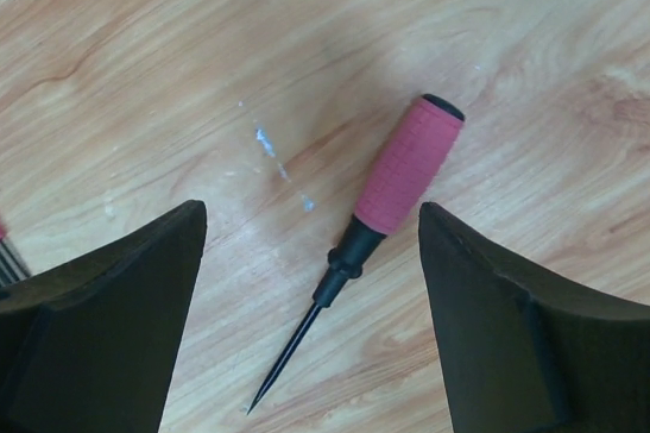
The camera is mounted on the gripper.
can u tell if the screwdriver at (405, 164) is left or right of gripper
Right, I think.
remaining end effector advance to the screwdriver at (405, 164)? (Unit: mm)
It's 29 mm.
